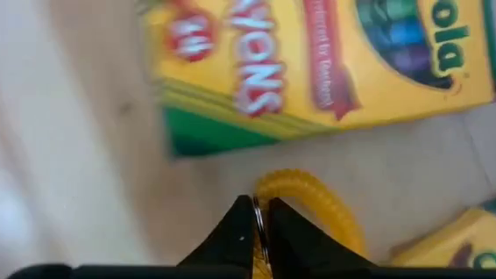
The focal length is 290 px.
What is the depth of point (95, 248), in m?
0.123
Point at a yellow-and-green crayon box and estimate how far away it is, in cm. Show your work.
Pixel: (279, 70)
Endpoints: (160, 80), (494, 40)
Size in pixels = sqrt((494 - 160)^2 + (80 - 40)^2) = 336 px
Actual size ≈ 9.9 cm
Distance from the camera = focal length * actual size / size in pixels = 290 * 9.9 / 336 = 8.5 cm
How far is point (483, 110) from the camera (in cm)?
10.7
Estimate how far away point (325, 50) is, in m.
0.085
